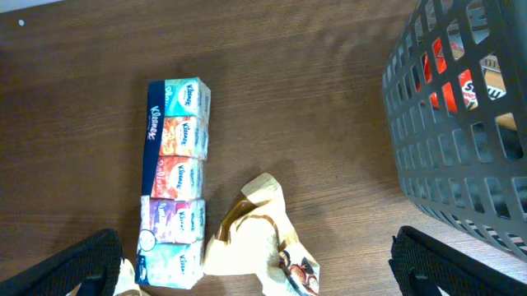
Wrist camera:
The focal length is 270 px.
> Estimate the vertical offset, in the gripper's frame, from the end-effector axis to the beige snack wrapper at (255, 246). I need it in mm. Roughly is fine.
189 mm down
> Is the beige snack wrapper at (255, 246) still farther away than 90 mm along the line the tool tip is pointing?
Yep
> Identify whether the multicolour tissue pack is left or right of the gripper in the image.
Left
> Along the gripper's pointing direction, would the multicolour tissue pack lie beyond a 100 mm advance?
Yep
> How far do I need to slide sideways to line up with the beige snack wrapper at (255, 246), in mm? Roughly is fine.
11 mm to the left
